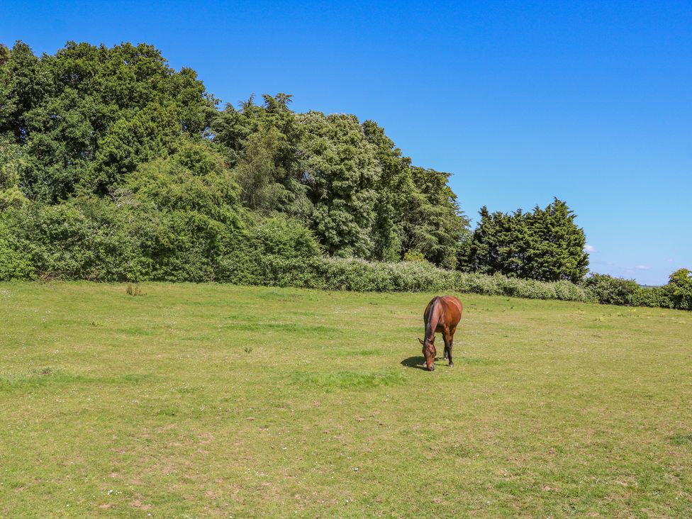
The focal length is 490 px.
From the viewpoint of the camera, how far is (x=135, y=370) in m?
14.5

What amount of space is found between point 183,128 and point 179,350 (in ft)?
135

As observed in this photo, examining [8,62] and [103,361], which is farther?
[8,62]

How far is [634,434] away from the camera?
10.0 m

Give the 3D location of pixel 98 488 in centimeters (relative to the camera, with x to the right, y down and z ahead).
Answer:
(-380, 352, 750)

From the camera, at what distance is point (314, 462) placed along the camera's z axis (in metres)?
8.65

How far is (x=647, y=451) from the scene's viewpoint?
29.8 ft

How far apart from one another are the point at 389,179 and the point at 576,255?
25356mm

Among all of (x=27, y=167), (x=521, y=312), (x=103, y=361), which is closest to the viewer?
(x=103, y=361)

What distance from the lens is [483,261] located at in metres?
65.4

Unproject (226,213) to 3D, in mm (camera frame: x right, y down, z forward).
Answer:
(-9498, -3692, 38875)

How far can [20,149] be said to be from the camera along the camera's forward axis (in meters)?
46.9

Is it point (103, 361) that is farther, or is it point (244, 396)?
point (103, 361)

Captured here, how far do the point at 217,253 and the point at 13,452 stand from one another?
30444 mm

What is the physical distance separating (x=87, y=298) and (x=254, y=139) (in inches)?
958

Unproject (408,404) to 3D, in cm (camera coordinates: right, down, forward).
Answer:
(155, 358, 1207)

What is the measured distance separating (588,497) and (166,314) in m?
21.7

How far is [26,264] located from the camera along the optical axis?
3098 cm

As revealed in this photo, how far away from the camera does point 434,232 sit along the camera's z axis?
225 ft

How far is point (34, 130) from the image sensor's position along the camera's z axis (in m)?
49.2

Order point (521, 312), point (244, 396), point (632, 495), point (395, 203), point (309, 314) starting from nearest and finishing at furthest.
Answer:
point (632, 495) < point (244, 396) < point (309, 314) < point (521, 312) < point (395, 203)

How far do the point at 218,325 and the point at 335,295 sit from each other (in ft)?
53.2
